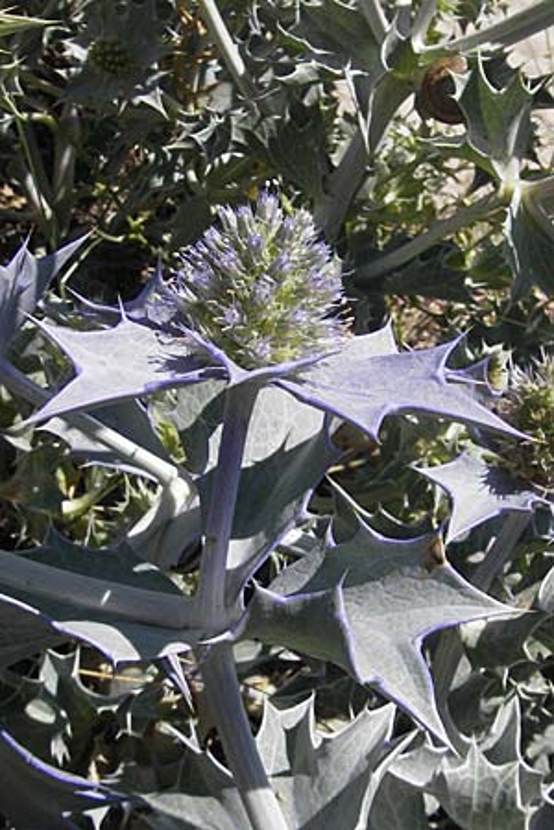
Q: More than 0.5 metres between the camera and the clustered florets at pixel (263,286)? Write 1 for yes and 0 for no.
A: 0
